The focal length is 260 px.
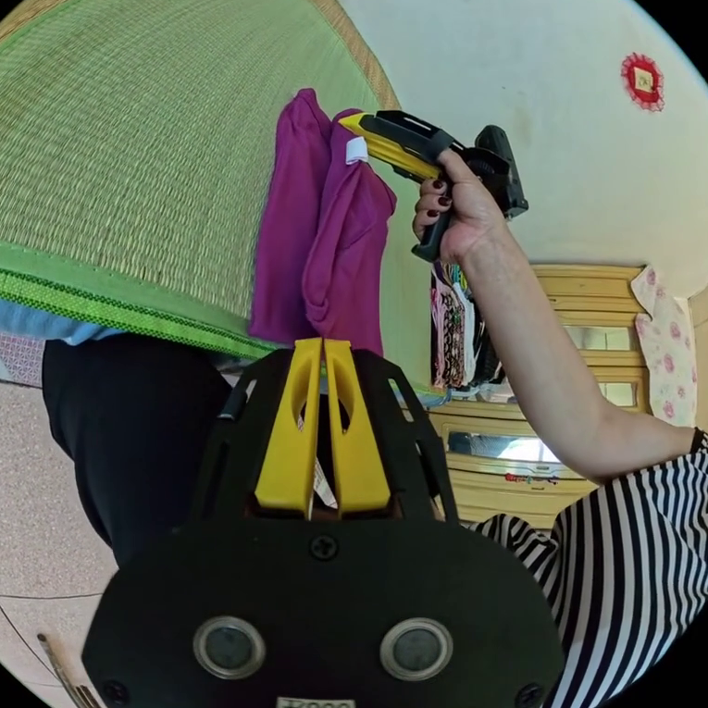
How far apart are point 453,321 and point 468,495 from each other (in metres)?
1.56

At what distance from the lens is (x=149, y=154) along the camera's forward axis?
4.81 inches

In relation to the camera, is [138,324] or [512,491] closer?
[138,324]

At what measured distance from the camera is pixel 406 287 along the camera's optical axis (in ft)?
2.54

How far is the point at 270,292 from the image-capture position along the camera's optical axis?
23.9 centimetres

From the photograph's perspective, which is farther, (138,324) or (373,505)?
(138,324)

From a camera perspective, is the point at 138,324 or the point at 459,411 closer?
the point at 138,324

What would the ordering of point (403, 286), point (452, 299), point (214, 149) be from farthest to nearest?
point (452, 299), point (403, 286), point (214, 149)

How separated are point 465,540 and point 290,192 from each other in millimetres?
325

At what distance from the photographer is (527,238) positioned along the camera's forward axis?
1692 mm

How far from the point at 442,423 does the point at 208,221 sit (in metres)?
2.25

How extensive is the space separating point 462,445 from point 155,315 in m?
2.28

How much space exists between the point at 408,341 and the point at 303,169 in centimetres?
59.4

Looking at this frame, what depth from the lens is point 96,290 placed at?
0.11m

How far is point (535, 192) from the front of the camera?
1.21 meters

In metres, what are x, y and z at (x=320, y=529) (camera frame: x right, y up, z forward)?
(-0.007, -0.040, 0.050)

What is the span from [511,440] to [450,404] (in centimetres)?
60.7

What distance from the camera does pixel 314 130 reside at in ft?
0.92

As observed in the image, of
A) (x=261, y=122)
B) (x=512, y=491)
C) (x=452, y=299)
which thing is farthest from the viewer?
(x=512, y=491)

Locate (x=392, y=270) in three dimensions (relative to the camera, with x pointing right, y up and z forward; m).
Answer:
(0.102, 0.213, 0.647)

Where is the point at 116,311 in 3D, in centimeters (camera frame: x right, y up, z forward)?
(-15.2, 2.8, 12.0)

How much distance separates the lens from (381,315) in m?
0.57

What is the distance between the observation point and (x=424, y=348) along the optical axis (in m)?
1.03
